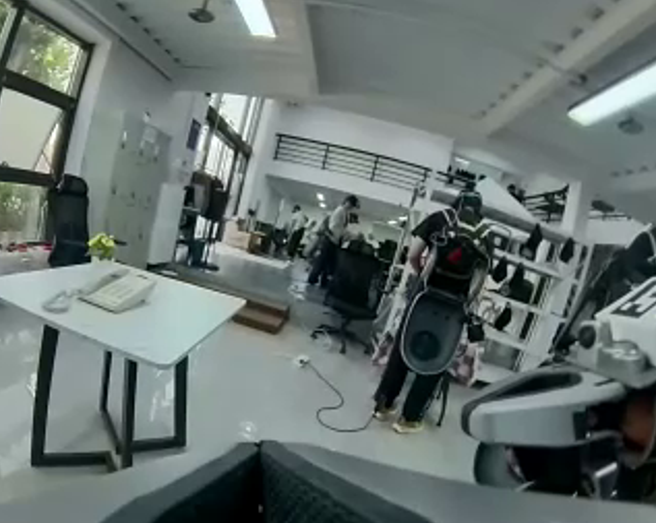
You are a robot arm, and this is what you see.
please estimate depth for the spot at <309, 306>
The spot at <309, 306> sits about 159 inches away.

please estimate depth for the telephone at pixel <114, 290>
The telephone at pixel <114, 290> sits about 31 inches away.

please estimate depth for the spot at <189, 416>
The spot at <189, 416> sits about 57 inches away.

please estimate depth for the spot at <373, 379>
The spot at <373, 379> sits about 108 inches away.

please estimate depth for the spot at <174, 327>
The spot at <174, 327> sits about 30 inches away.

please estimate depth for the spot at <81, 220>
The spot at <81, 220> sits about 85 inches away.

